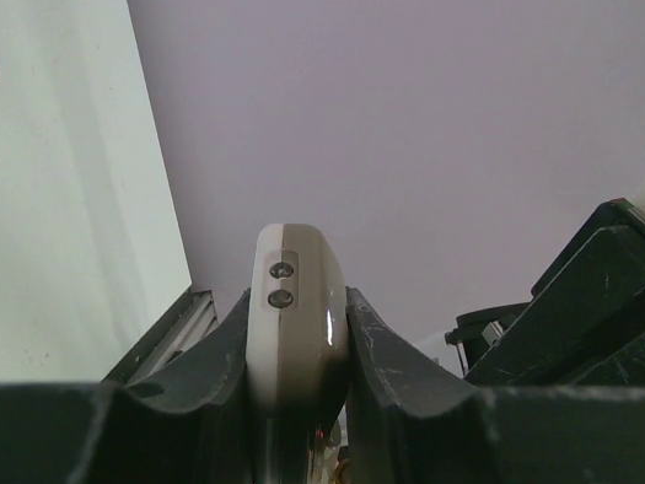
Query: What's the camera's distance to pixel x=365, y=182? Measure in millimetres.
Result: It's roughly 790 millimetres from the lens.
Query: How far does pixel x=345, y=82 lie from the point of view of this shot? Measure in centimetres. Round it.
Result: Approximately 76 centimetres.
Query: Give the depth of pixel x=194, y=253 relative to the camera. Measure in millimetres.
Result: The depth is 816 millimetres.
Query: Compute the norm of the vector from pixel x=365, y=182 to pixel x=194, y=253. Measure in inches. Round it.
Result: approx 12 inches
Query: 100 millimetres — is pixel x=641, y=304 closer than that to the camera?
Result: Nope
